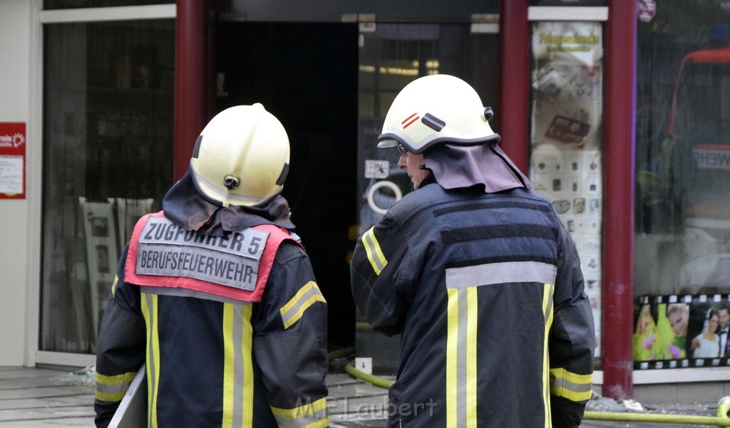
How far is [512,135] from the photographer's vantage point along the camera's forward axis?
13336 millimetres

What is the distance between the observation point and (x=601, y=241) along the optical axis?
1352 cm

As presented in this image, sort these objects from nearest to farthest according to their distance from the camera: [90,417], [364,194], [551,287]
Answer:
[551,287] → [90,417] → [364,194]

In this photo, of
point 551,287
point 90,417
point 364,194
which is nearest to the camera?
point 551,287

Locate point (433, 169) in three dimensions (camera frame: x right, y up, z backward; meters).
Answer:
(0.20, 0.13, -5.30)

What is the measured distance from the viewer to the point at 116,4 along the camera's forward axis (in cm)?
1441

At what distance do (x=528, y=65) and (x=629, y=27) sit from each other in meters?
0.80

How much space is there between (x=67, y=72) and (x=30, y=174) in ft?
2.89

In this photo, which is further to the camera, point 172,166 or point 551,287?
point 172,166

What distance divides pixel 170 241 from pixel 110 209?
930 centimetres

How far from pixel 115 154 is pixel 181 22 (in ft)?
4.70

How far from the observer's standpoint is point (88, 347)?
14.9m

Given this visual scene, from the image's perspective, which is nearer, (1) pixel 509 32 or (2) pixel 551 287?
(2) pixel 551 287

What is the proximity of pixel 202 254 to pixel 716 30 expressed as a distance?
29.6 feet

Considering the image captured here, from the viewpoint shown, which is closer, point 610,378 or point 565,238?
point 565,238

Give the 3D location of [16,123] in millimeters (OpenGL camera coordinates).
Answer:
(-2790, 725, -14617)

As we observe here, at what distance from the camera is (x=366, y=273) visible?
5.27m

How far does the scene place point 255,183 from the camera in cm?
565

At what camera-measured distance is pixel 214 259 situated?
5422mm

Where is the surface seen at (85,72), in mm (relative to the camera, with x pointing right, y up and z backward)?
(-2264, 1142, -14766)

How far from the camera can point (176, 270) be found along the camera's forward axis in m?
5.45

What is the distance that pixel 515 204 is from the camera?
5258mm

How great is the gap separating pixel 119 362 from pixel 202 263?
1.66ft
